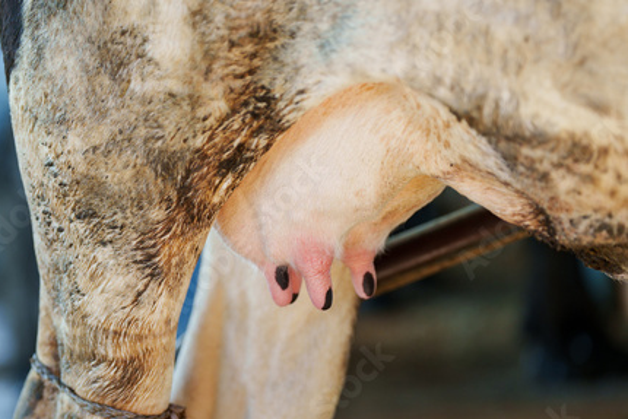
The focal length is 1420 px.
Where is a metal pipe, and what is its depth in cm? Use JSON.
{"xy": [441, 245], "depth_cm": 199.6}
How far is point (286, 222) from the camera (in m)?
1.699
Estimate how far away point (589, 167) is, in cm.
145.1
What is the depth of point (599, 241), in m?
1.489
